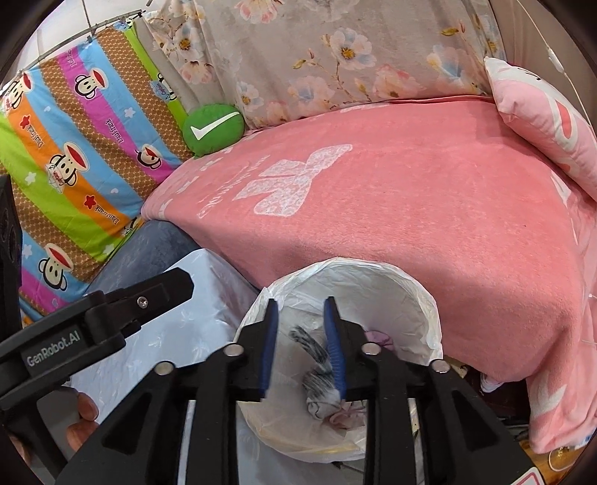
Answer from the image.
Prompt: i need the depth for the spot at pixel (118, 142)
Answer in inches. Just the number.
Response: 30.1

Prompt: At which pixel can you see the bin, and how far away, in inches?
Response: (410, 284), 9.5 inches

